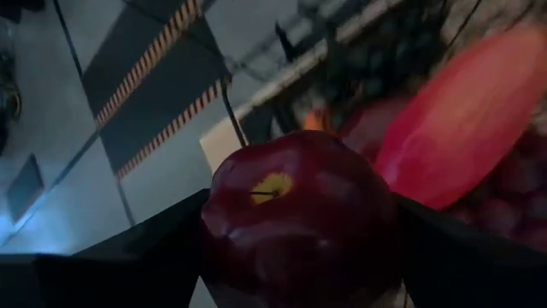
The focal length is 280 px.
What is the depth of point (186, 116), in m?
1.720
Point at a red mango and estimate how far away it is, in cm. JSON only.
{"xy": [467, 120], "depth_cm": 15.1}
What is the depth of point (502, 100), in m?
0.144
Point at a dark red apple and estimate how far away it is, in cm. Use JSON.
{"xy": [291, 213], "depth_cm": 7.2}
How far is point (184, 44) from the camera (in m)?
1.666
